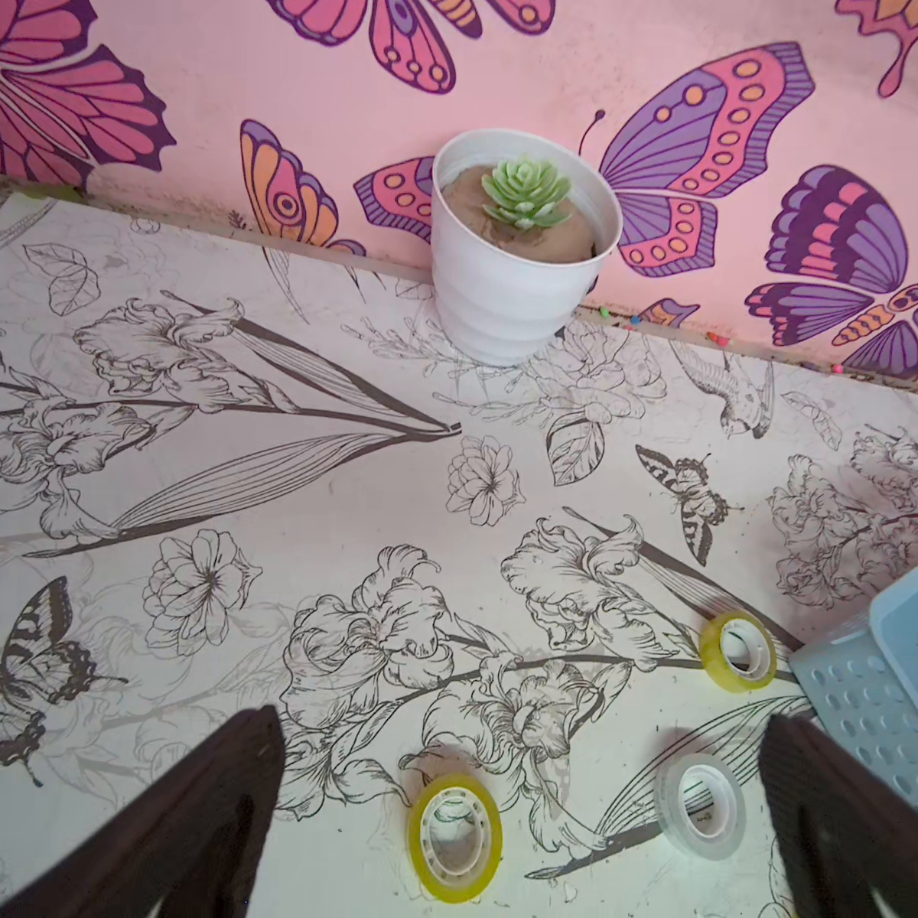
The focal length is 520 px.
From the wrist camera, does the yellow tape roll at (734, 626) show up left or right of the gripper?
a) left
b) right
b) right
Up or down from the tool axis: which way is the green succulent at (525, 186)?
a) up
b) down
a) up
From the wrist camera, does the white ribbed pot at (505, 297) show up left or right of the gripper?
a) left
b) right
a) left
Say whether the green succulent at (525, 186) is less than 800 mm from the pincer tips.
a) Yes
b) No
a) Yes
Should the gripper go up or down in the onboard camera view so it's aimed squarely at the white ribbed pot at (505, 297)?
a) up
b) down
a) up
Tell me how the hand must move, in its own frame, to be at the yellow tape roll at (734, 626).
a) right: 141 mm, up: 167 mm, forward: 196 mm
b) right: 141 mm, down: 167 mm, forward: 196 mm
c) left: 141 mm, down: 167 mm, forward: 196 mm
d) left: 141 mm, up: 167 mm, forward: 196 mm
b) right: 141 mm, down: 167 mm, forward: 196 mm
